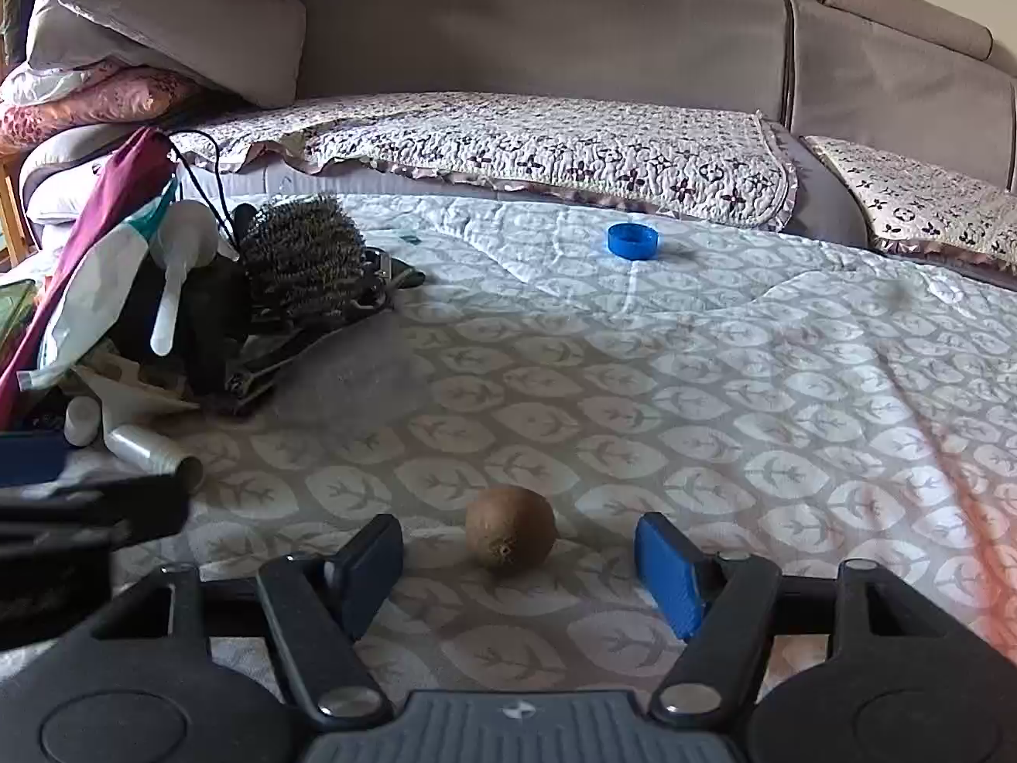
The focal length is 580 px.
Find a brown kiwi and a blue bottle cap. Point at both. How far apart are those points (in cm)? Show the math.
Brown kiwi: at (510, 528), depth ≈ 12.4 cm
Blue bottle cap: at (634, 240), depth ≈ 28.4 cm
Offset across the image ≈ 12.5 cm
Depth offset = 28.4 − 12.4 = 16.0 cm
Straight-line distance = √(offset across the image² + depth offset²) = √(12.5² + 16.0²) = 20.3 cm
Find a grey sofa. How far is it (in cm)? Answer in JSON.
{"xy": [555, 49], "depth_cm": 108.4}
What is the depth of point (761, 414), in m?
0.18
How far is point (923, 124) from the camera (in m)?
1.00
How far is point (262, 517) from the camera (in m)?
0.14
